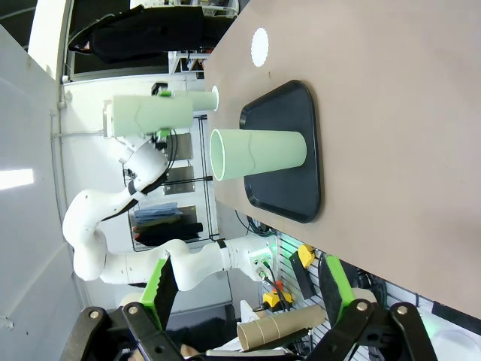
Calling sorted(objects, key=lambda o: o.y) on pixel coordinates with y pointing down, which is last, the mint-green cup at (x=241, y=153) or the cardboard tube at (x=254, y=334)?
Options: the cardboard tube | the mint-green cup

the cardboard tube

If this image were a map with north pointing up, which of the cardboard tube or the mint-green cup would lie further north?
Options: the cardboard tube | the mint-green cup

the mint-green cup

